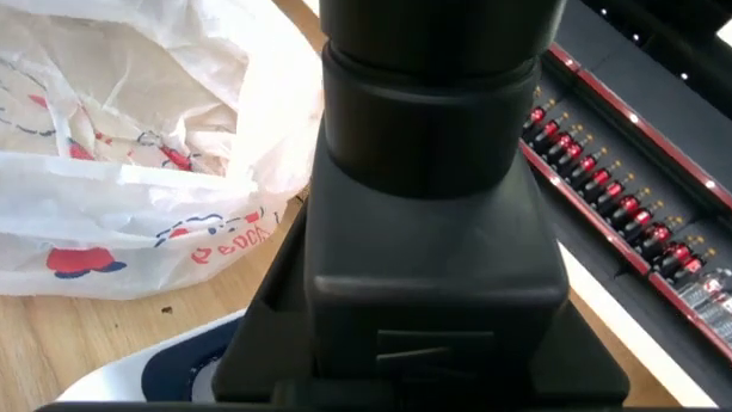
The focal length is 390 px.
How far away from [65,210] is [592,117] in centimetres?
215.0

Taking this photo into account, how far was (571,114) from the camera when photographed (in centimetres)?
191.0

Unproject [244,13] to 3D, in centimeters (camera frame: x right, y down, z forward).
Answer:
(-10.4, -16.4, 32.8)

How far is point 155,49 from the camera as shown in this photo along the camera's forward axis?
36.5 cm

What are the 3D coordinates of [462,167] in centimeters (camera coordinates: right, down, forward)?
(1.6, -0.6, 6.2)

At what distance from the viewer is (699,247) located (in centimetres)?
164.1

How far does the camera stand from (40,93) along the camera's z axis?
26.0cm

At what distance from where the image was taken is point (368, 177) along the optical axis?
66 mm

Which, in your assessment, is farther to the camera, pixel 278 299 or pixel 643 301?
pixel 643 301

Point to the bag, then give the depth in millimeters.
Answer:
(131, 136), 299 millimeters

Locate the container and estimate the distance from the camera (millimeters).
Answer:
(120, 209), 186 millimeters

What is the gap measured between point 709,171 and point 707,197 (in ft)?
0.417

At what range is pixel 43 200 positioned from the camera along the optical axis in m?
0.164

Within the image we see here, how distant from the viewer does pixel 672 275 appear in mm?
1643

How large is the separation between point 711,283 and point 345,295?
213.5 cm

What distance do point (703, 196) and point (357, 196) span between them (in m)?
2.148

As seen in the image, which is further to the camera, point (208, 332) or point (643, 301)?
point (643, 301)

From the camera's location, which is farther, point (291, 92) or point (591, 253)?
point (591, 253)

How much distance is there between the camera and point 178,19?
0.350 meters
